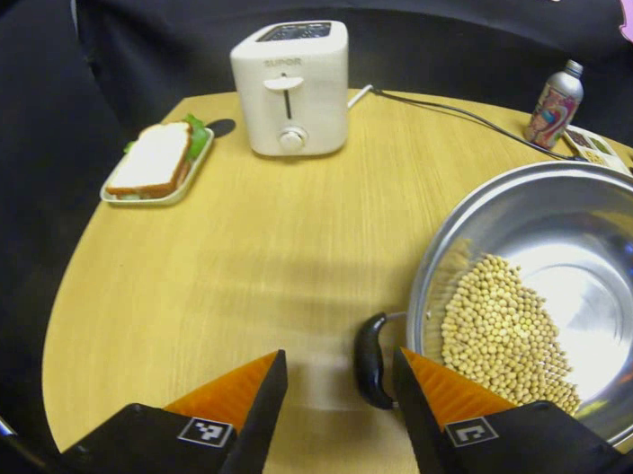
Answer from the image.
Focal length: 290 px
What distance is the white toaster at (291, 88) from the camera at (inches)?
9.2 in.
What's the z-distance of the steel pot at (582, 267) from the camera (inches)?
7.3 in.
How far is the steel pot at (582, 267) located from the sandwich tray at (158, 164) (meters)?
0.457 m.
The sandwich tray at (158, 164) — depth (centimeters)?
28.0 cm.
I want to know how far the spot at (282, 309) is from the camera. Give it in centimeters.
21.6 cm.
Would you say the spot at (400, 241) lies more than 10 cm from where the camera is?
Yes.
